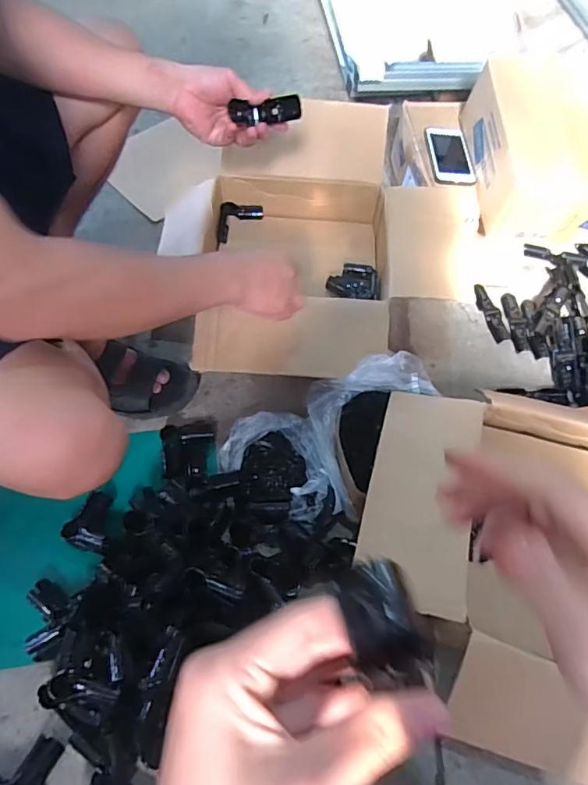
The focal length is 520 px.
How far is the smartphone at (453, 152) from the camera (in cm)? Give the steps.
Opposite edges: (442, 128), (456, 185)
Physical span parallel to the image plane ≈ 11.5 cm
Span in the image = sqrt((456 - 442)^2 + (185 - 128)^2) = 59 px
Distance = focal length * physical span / span in the image = 520 * 11.5 / 59 = 101.4 cm
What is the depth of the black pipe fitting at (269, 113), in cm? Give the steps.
Opposite edges: (228, 114), (301, 108)
Physical span parallel to the image plane ≈ 10.5 cm
Span in the image = sqrt((301 - 228)^2 + (114 - 108)^2) = 73 px
Distance = focal length * physical span / span in the image = 520 * 10.5 / 73 = 74.8 cm
